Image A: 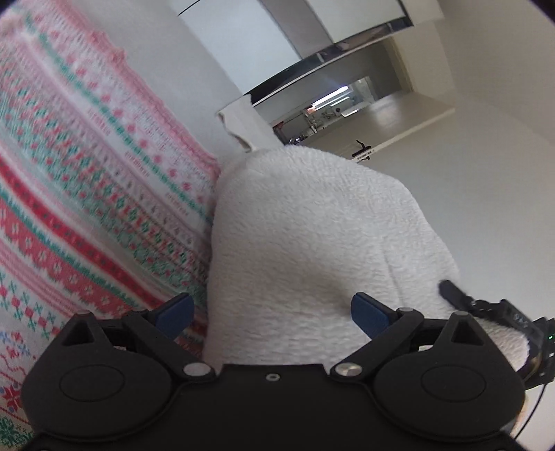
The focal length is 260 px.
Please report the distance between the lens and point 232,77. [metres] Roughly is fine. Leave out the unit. 1.6
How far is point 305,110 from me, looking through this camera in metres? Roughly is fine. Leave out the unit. 3.8
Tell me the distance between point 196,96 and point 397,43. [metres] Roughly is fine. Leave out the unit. 2.5
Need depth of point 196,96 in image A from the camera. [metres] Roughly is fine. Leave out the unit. 0.5
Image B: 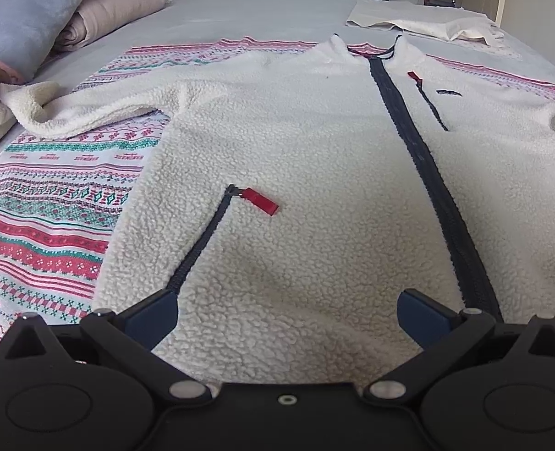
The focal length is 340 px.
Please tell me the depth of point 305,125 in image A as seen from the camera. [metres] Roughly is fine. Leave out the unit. 4.0
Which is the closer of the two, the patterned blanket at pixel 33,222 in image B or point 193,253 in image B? point 193,253 in image B
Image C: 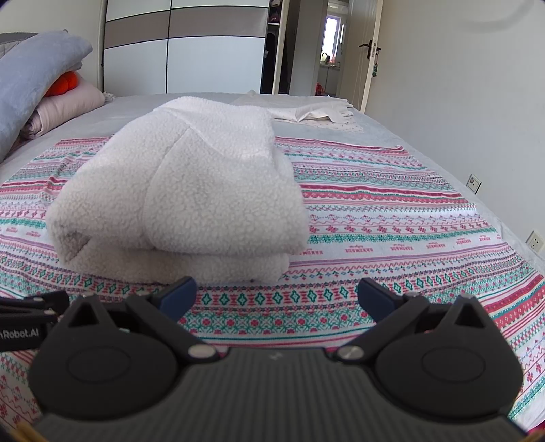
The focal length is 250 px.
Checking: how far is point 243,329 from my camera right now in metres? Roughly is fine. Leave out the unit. 0.2
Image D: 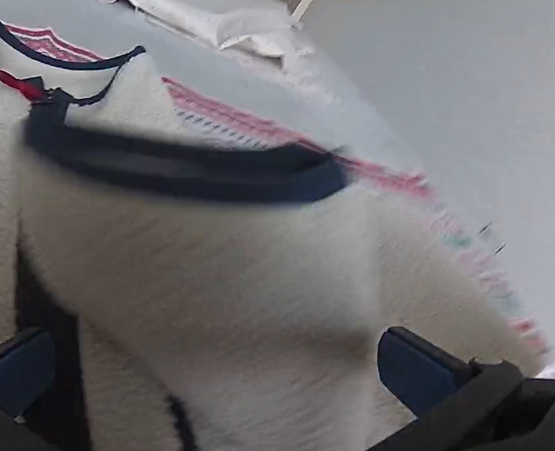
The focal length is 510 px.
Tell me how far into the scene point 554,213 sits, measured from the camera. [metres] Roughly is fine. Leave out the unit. 1.2
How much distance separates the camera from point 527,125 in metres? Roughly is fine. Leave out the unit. 1.3
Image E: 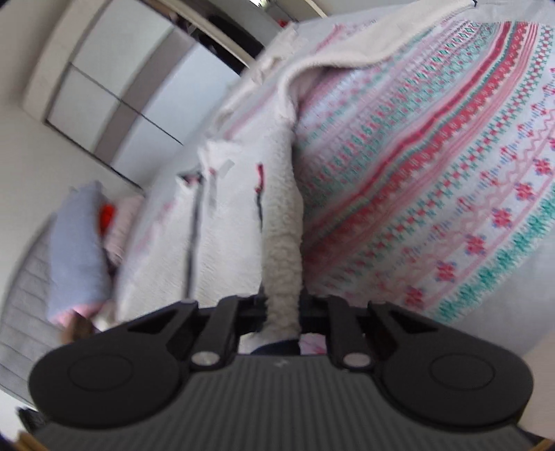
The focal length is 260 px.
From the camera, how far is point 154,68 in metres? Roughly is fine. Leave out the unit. 1.8
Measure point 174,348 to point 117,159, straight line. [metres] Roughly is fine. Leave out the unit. 2.8
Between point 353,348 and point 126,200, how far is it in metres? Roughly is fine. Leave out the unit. 1.7
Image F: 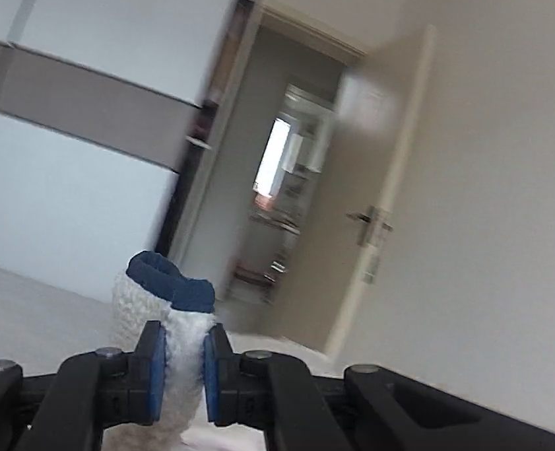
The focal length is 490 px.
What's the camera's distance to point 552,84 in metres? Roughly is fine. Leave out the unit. 1.5
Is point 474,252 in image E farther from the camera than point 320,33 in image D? no
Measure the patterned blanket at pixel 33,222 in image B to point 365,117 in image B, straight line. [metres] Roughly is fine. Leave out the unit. 0.4
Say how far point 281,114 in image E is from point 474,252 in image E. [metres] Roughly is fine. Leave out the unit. 0.4
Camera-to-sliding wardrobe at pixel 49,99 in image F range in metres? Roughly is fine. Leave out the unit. 1.8
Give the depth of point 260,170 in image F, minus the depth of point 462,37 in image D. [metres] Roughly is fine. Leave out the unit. 2.4
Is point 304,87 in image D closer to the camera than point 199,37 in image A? yes
